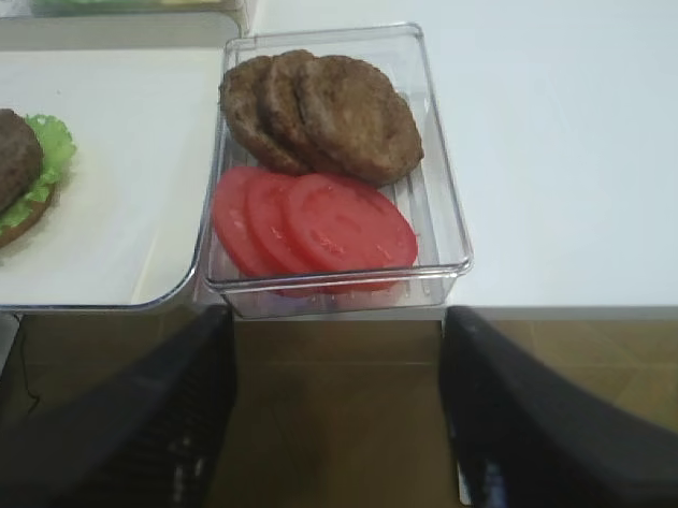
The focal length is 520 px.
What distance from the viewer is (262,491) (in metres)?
1.051

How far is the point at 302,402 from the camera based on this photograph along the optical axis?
1129mm

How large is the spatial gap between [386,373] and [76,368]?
672 millimetres

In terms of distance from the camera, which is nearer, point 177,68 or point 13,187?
point 13,187

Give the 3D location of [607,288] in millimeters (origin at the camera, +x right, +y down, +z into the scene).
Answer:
(153, 19, 301)

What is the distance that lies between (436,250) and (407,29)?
0.680ft

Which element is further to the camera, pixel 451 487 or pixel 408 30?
pixel 451 487

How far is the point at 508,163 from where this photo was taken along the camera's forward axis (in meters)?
0.351

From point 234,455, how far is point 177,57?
2.867 ft

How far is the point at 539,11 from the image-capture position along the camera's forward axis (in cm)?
43.4

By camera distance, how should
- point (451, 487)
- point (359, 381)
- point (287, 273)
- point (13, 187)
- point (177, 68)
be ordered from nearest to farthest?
point (287, 273), point (13, 187), point (177, 68), point (451, 487), point (359, 381)

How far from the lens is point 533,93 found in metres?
0.384

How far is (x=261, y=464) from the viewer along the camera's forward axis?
3.515 feet

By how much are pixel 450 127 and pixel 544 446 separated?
0.328 meters

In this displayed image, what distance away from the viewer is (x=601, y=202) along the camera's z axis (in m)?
0.332

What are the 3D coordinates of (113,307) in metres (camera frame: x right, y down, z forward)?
(-0.119, 0.028, 0.281)

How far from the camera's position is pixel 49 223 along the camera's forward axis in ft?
1.097
